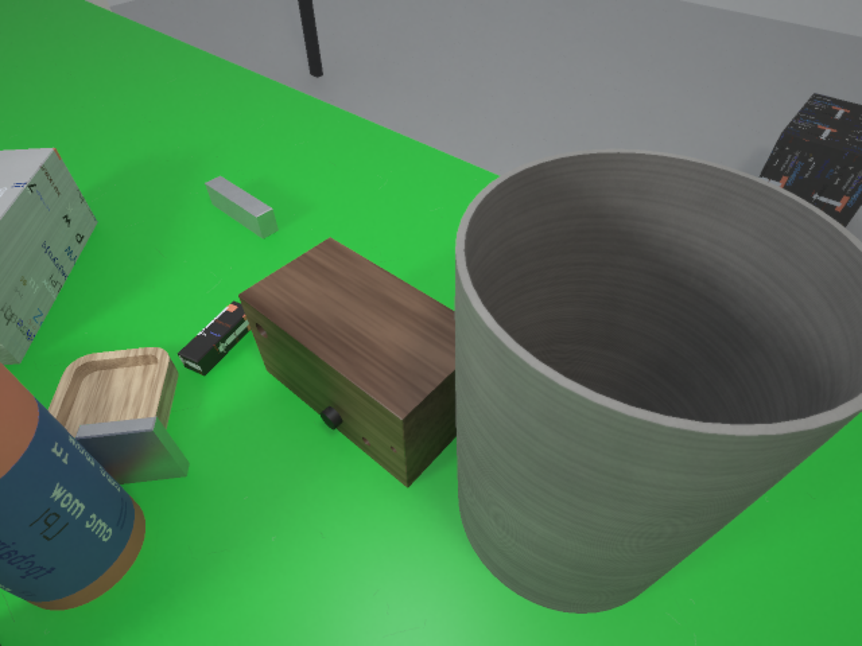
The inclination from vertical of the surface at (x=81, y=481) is 0°.
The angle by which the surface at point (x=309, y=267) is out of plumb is 90°.
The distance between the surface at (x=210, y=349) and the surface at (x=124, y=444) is 0.09 meters.
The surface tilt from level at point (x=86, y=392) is 1°.
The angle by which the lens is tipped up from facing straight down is 43°.
